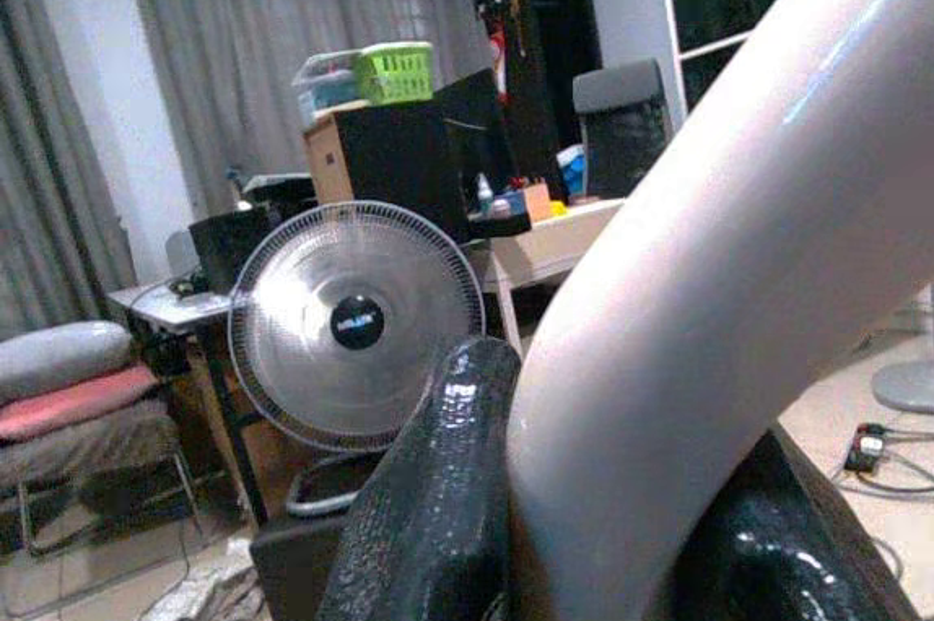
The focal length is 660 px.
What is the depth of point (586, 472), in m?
0.060
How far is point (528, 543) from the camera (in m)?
0.064
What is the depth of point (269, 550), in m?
1.022
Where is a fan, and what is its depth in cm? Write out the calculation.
Position in the image: (355, 295)
Endpoints: (265, 415), (426, 221)
Span in pixels = sqrt((426 - 265)^2 + (415 - 221)^2) = 252 px
Real span ≈ 41.3 cm
Depth = focal length * real span / span in pixels = 660 * 41.3 / 252 = 108.2 cm
